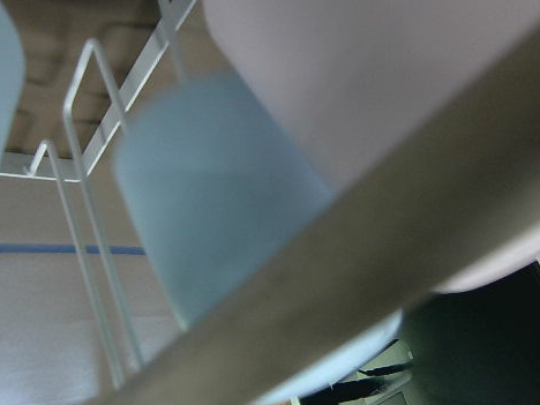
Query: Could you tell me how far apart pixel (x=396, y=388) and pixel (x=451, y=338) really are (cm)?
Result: Estimated: 10.7 centimetres.
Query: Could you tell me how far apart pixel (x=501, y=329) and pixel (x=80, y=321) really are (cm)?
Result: Estimated: 36.3 centimetres.
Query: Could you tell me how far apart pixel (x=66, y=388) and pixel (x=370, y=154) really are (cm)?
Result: Estimated: 60.1 centimetres.
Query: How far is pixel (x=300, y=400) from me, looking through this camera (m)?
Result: I'd estimate 0.591 metres.
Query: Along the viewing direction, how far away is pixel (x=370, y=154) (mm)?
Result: About 99 millimetres from the camera.
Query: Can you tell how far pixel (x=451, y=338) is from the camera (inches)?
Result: About 20.0 inches.
